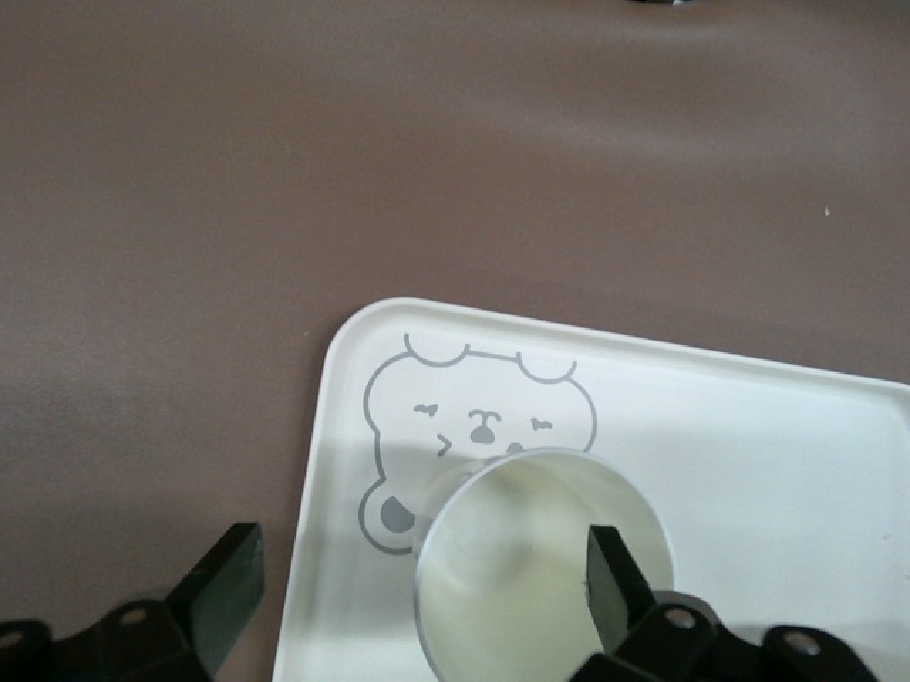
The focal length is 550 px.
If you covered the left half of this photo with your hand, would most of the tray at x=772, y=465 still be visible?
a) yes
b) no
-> a) yes
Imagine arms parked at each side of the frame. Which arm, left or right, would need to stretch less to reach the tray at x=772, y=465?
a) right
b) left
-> a) right
